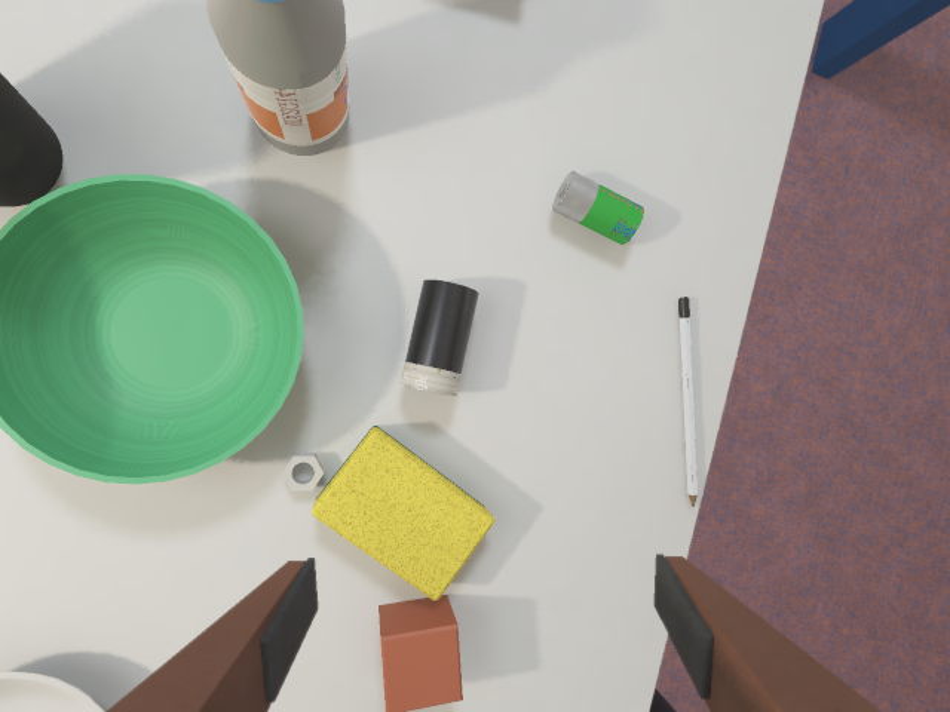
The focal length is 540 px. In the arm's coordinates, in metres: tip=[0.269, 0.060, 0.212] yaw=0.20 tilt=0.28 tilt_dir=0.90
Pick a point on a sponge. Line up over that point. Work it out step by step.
Sponge: pixel (403, 513)
Going straight down, the gripper lands at: (406, 442)
Error right in the picture ≈ -0.005 m
Error up in the picture ≈ -0.035 m
Picture right, in the arm's axes = (cos(yaw), sin(yaw)) = (cos(0.20), sin(0.20)) = (0.980, 0.199)
Picture up, in the arm's axes = (-sin(yaw), cos(yaw)) = (-0.199, 0.980)
Move = error right · picture right + error up · picture up = -0.005 · (0.980, 0.199) + (-0.035) · (-0.199, 0.980) = (0.002, -0.035) m
Goal = tip + move = (0.269, 0.060) + (0.002, -0.035) = (0.271, 0.025) m
Length of the move = √(0.002² + (-0.035)²) = 0.035 m
Already lined up (within 0.02 m)? 0.035 ≥ 0.02, so no
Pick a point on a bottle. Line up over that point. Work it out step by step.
Bottle: pixel (288, 67)
Going straight down, the gripper lands at: (406, 442)
Error right in the picture ≈ -0.052 m
Error up in the picture ≈ 0.170 m
Picture right, in the arm's axes = (cos(yaw), sin(yaw)) = (cos(0.20), sin(0.20)) = (0.980, 0.199)
Picture up, in the arm's axes = (-sin(yaw), cos(yaw)) = (-0.199, 0.980)
Move = error right · picture right + error up · picture up = -0.052 · (0.980, 0.199) + 0.170 · (-0.199, 0.980) = (-0.085, 0.156) m
Goal = tip + move = (0.269, 0.060) + (-0.085, 0.156) = (0.184, 0.216) m
Length of the move = √((-0.085)² + 0.156²) = 0.178 m
Already lined up (within 0.02 m)? 0.178 ≥ 0.02, so no
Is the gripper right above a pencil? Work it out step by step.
Pencil: pixel (688, 398)
Going straight down, the gripper lands at: (406, 442)
Error right in the picture ≈ 0.183 m
Error up in the picture ≈ 0.021 m
Picture right, in the arm's axes = (cos(yaw), sin(yaw)) = (cos(0.20), sin(0.20)) = (0.980, 0.199)
Picture up, in the arm's axes = (-sin(yaw), cos(yaw)) = (-0.199, 0.980)
Move = error right · picture right + error up · picture up = 0.183 · (0.980, 0.199) + 0.021 · (-0.199, 0.980) = (0.175, 0.057) m
Goal = tip + move = (0.269, 0.060) + (0.175, 0.057) = (0.444, 0.117) m
Length of the move = √(0.175² + 0.057²) = 0.184 m
Lined up (within 0.02 m)? 0.184 ≥ 0.02, so no
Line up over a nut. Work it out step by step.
Nut: pixel (303, 484)
Going straight down, the gripper lands at: (406, 442)
Error right in the picture ≈ -0.058 m
Error up in the picture ≈ -0.019 m
Picture right, in the arm's axes = (cos(yaw), sin(yaw)) = (cos(0.20), sin(0.20)) = (0.980, 0.199)
Picture up, in the arm's axes = (-sin(yaw), cos(yaw)) = (-0.199, 0.980)
Move = error right · picture right + error up · picture up = -0.058 · (0.980, 0.199) + (-0.019) · (-0.199, 0.980) = (-0.053, -0.030) m
Goal = tip + move = (0.269, 0.060) + (-0.053, -0.030) = (0.216, 0.030) m
Length of the move = √((-0.053)² + (-0.030)²) = 0.061 m
Already lined up (within 0.02 m)? 0.061 ≥ 0.02, so no
